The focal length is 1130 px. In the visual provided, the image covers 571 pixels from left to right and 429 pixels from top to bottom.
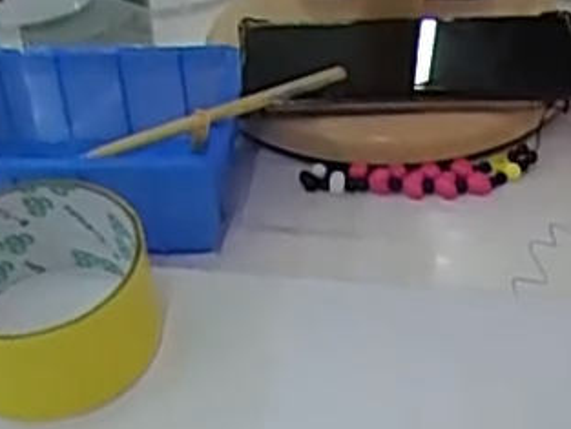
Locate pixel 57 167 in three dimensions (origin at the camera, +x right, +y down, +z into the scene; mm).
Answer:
(-93, -19, 464)

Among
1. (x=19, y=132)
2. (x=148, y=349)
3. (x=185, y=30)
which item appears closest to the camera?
(x=148, y=349)

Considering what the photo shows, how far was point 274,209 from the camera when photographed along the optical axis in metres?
0.511

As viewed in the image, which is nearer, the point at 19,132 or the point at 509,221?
the point at 509,221

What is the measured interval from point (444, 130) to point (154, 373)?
0.608 ft

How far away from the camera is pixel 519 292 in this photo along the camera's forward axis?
1.486 feet

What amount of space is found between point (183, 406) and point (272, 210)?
12.4 cm

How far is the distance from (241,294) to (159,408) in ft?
0.208

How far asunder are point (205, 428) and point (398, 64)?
0.260 meters

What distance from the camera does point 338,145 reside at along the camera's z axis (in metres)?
0.524

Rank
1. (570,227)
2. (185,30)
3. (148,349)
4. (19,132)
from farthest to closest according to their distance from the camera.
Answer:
(185,30)
(19,132)
(570,227)
(148,349)

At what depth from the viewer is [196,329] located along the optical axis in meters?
0.445

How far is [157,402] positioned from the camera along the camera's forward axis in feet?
1.369

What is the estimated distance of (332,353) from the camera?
43.0 centimetres

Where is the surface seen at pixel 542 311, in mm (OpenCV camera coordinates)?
(101, 38, 439)

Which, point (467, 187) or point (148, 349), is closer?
point (148, 349)

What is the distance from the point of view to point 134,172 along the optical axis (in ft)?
1.494

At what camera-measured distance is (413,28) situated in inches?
22.67

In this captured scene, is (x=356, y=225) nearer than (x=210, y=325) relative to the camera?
No

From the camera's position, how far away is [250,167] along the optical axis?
53.8cm

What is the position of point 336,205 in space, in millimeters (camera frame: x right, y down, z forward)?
(23, -4, 508)

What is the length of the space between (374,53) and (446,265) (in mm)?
168

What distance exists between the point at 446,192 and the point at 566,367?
117mm
